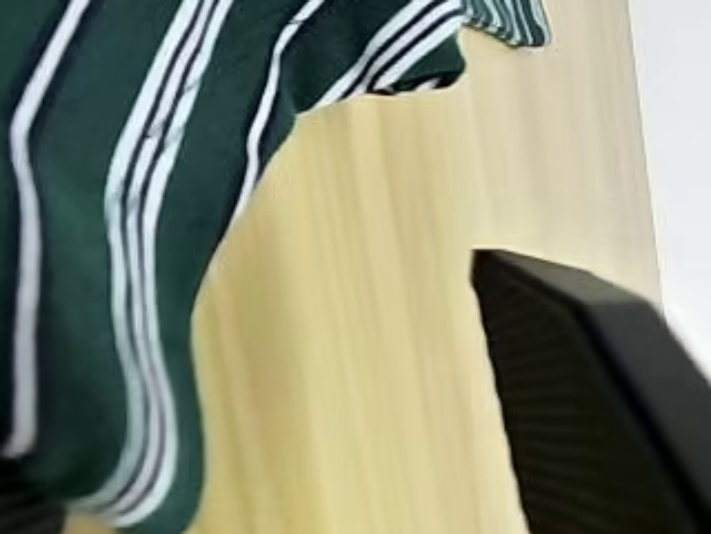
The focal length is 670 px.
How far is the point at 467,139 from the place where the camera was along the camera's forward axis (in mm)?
259

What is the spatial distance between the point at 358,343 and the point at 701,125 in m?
0.589

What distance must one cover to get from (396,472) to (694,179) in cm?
58.2

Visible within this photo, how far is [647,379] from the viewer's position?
67mm

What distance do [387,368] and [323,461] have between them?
0.038 m

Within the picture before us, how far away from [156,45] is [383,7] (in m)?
0.058

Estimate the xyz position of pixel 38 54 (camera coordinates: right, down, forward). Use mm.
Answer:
(-43, -29, 85)

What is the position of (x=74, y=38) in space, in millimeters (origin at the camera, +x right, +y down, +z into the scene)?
(-40, -32, 90)

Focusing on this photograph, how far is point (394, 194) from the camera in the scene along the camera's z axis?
20.1 cm

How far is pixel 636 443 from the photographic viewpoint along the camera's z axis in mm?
65

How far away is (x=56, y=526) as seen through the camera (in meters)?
0.081

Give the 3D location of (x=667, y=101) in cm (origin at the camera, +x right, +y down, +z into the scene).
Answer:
(29.4, -15.8, 65.8)

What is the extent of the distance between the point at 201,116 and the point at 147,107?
12 millimetres

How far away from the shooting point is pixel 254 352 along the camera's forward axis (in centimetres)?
14.3

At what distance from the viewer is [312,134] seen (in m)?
0.163

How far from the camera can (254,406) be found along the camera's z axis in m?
0.142

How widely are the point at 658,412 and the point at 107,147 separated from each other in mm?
76

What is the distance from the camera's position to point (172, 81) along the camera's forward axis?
0.348ft
